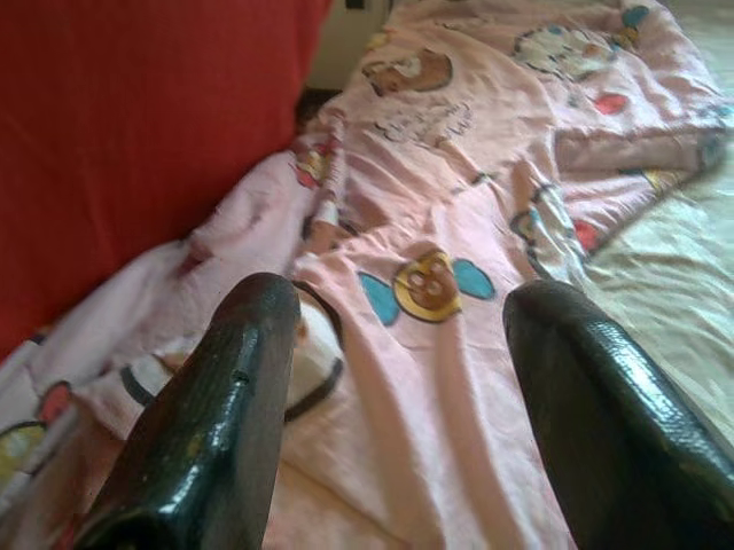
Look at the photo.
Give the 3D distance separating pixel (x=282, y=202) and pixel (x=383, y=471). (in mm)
323 mm
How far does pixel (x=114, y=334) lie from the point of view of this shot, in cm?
39.5 cm
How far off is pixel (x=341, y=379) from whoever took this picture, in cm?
33.1 cm
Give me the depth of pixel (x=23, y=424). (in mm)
334 mm
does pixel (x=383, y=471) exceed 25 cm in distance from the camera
yes
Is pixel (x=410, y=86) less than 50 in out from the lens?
yes
